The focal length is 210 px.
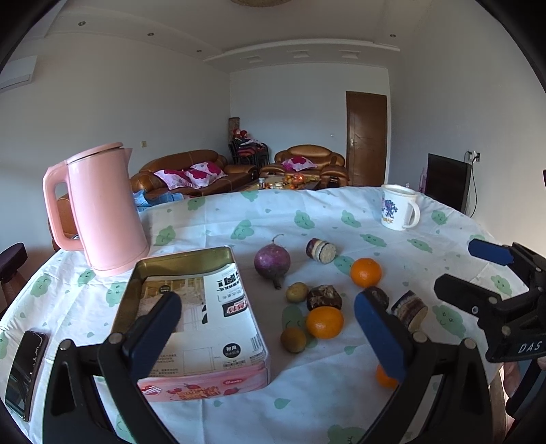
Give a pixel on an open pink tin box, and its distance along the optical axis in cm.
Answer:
(186, 257), 30.0 cm

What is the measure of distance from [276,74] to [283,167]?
7.662 feet

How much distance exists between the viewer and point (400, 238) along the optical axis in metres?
0.401

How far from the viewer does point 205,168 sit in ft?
9.614

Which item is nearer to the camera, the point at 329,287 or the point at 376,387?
the point at 376,387

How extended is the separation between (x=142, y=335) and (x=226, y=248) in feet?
0.785

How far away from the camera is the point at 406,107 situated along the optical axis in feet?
7.942

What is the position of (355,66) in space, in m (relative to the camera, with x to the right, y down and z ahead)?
(1.838, -3.482, 3.018)

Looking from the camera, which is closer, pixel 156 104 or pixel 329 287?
pixel 329 287

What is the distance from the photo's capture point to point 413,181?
2.578m

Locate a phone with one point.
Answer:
(25, 369)

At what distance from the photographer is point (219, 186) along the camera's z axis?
2665mm

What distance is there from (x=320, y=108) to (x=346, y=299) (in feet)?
14.623

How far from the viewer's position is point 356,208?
1.689 feet

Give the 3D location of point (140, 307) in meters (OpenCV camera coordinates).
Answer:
(-0.177, 0.103, 0.240)

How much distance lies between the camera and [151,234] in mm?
428

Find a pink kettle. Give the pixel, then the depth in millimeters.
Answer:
(103, 208), 270 millimeters

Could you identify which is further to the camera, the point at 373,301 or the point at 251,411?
the point at 251,411

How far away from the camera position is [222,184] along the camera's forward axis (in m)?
2.767

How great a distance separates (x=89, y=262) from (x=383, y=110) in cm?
481.5
